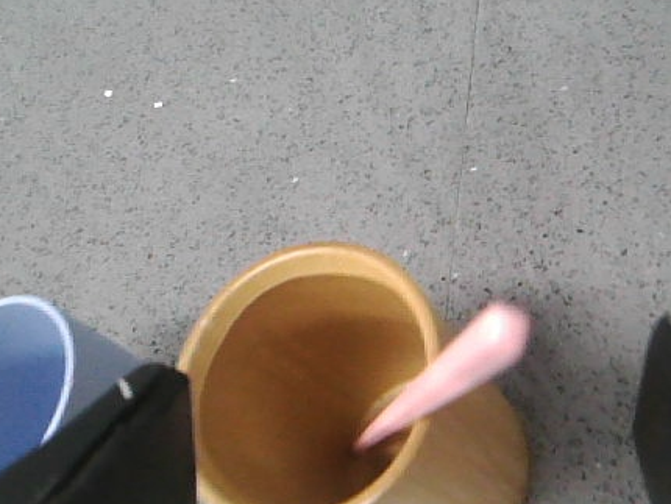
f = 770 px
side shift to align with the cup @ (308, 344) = 3.4 cm left
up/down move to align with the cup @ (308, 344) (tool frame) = 6.8 cm down
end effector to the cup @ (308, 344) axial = 13.3 cm
